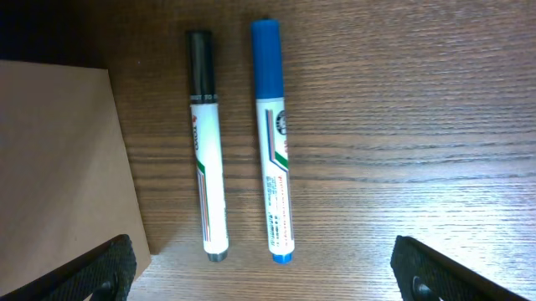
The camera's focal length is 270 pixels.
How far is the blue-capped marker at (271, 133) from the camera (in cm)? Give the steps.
Real size ≈ 13.8 cm
Edges: (264, 20), (281, 264)
Size in pixels = √((281 − 264)² + (264 − 20)²) = 245 px
Depth = focal length × real size / size in pixels = 270 × 13.8 / 245 = 15.2 cm
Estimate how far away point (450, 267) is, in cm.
6.9
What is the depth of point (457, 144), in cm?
15.0
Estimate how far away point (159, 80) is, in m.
0.164
